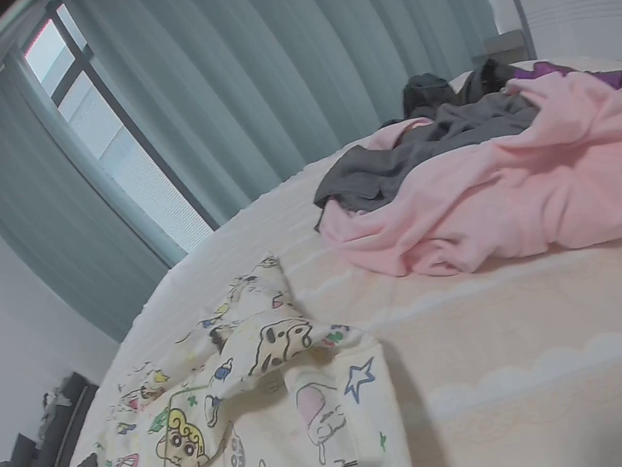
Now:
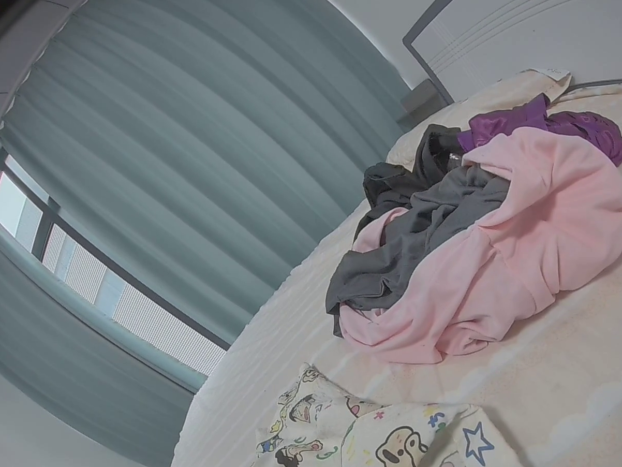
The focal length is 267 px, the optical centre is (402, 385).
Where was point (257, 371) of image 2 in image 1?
[232, 254]
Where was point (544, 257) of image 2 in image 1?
[551, 198]
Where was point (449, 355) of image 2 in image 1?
[415, 272]
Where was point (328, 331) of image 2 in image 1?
[311, 225]
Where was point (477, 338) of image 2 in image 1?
[448, 261]
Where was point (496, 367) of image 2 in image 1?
[455, 295]
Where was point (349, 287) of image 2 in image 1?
[344, 182]
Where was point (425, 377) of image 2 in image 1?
[380, 287]
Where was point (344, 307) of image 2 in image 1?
[332, 201]
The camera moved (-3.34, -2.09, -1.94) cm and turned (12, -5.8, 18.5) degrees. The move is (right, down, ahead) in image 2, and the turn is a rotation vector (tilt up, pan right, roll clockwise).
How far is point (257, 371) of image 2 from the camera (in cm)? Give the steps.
Match in image 1: (232, 254)
Lens distortion: too large to triangulate
Estimated depth ≈ 58.8 cm
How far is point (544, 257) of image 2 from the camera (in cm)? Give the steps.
Match in image 1: (551, 198)
Lens distortion: too large to triangulate
Estimated depth ≈ 17.0 cm
